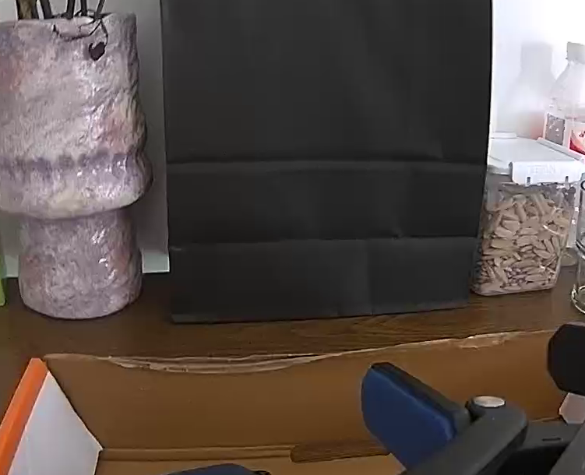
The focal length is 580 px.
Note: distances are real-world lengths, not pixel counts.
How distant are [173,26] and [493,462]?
375 mm

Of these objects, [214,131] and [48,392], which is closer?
[48,392]

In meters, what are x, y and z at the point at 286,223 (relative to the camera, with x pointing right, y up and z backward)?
(-0.005, 0.010, -0.448)

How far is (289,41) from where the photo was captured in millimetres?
408

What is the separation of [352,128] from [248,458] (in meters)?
0.249

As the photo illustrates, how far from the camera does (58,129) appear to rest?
381 millimetres

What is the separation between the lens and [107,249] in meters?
0.449

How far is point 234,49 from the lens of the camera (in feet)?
1.322

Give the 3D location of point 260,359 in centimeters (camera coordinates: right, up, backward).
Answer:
(-1.5, -6.2, -29.3)

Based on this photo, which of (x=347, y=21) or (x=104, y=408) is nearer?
(x=104, y=408)

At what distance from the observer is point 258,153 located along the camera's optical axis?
1.407ft

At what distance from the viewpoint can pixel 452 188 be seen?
0.454m

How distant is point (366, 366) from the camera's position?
0.298 m

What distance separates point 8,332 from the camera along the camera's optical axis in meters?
0.425

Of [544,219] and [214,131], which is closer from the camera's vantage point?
[214,131]

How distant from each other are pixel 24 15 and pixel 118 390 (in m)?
0.262

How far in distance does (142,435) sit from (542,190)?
37.9 cm

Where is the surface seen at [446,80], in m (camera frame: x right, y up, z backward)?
(0.121, 0.117, -0.423)

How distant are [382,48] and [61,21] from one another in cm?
23.2

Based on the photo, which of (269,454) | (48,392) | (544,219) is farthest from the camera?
(544,219)

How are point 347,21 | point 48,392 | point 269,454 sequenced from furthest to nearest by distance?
point 347,21
point 269,454
point 48,392

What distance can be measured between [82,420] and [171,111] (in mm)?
226

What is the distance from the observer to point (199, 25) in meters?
0.392
